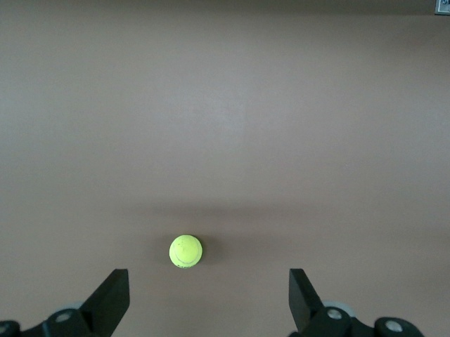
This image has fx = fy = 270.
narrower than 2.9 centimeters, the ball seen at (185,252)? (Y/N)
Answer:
N.
